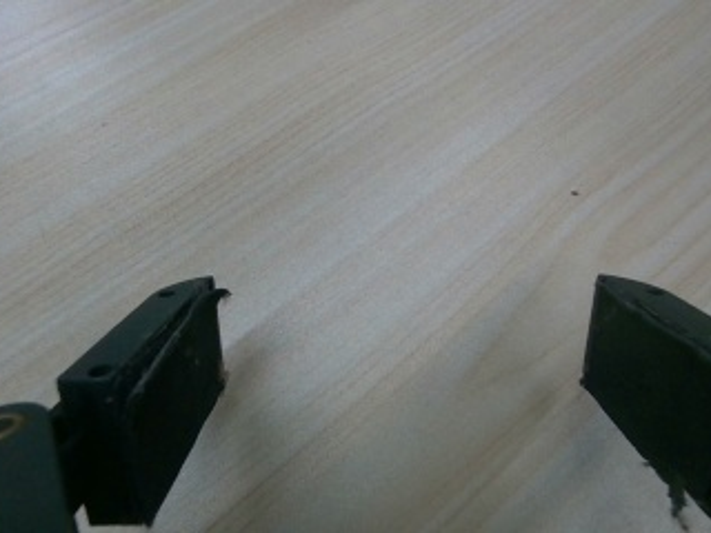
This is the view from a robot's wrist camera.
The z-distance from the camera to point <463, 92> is 14.6 centimeters.
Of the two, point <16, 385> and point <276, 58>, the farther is point <276, 58>.
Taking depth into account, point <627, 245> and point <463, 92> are 6.5 centimeters apart.
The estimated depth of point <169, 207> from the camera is 12.9 centimeters.
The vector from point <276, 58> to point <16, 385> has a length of 11.2 centimeters.
